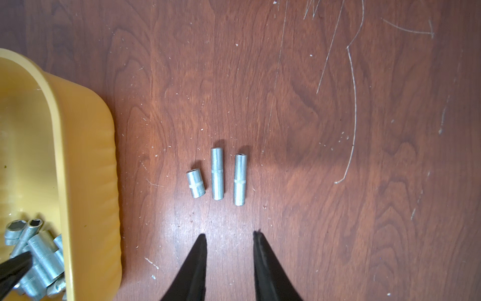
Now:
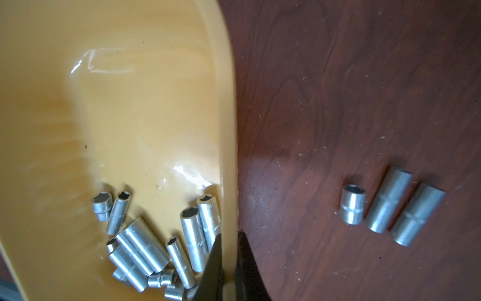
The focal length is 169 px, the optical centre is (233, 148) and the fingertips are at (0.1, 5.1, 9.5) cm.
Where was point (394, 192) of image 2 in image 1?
[216, 165]
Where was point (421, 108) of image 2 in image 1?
[216, 105]
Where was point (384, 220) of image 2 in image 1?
[219, 188]
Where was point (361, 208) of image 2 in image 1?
[199, 182]
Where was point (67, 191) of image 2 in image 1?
out of view
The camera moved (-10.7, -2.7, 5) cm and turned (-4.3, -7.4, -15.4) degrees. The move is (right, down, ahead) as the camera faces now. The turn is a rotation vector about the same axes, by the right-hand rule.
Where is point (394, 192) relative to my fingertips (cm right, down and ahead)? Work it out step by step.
Match in image 1: (216, 165)
Lens distortion: small
Without the rotation = (216, 165) rotated by (4.3, 7.4, 15.4) degrees = (235, 150)
Disparity in x = 235 - 394 = -159 px
Pixels from centre = 235 - 233 = 2 px
Depth = (focal length * move right - pixels from centre * move ahead) / disparity = (169 * (-10.7) - 2 * 5) / (-159) = (-1808.3 - 10) / (-159) = -1818.3 / (-159) = 11.4 cm
Right of the camera ≈ 10.9 cm
Down from the camera ≈ 2.8 cm
From the fingertips = (right, down, depth) - fingertips = (10.9, 2.8, 11.4) - (0.1, 5.1, 9.5) = (10.8, -2.3, 1.9) cm
Would the fingertips close on that exact spot? no
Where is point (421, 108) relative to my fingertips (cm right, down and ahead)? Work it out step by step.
Match in image 1: (216, 105)
Lens distortion: small
Without the rotation = (216, 105) rotated by (4.3, 7.4, 15.4) degrees = (252, 91)
Disparity in x = 252 - 421 = -169 px
Pixels from centre = 252 - 233 = 19 px
Depth = (focal length * move right - pixels from centre * move ahead) / disparity = (169 * (-10.7) - 19 * 5) / (-169) = (-1808.3 - 95) / (-169) = -1903.3 / (-169) = 11.3 cm
Right of the camera ≈ 12.6 cm
Down from the camera ≈ -2.4 cm
From the fingertips = (right, down, depth) - fingertips = (12.6, -2.4, 11.3) - (0.1, 5.1, 9.5) = (12.5, -7.5, 1.8) cm
Would the fingertips close on that exact spot? no
